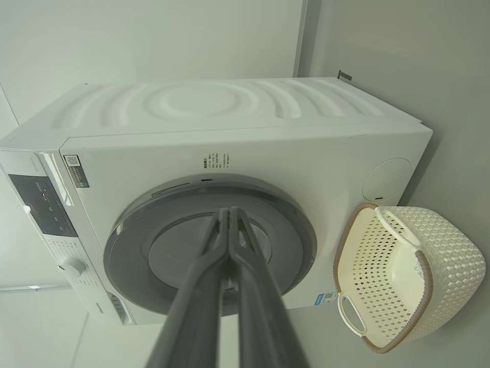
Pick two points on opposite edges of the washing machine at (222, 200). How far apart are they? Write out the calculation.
Real size ≈ 76.1 cm
Edges: (23, 207), (400, 195)
Size in pixels = √((400 − 23)² + (207 − 195)²) = 377 px
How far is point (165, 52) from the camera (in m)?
0.900
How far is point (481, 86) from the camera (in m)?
0.405
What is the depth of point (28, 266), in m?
1.291
